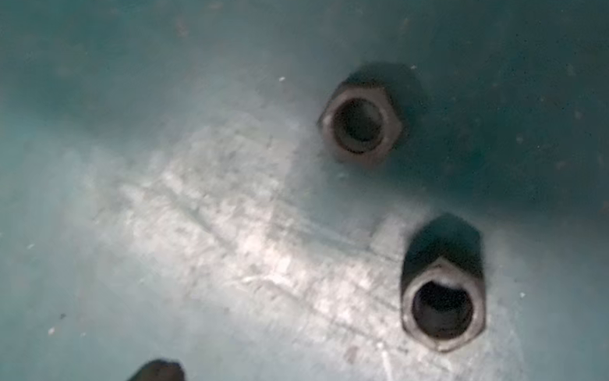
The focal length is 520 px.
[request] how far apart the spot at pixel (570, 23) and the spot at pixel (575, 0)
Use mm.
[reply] About 5 millimetres.
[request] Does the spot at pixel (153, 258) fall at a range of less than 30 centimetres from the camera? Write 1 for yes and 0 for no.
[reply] 1
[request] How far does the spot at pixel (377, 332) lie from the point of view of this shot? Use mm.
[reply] About 146 millimetres.
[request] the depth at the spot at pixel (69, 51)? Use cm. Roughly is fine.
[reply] About 14 centimetres.
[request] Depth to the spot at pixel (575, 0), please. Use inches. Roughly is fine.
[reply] About 4 inches.
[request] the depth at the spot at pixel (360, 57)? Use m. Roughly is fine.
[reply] About 0.13 metres.
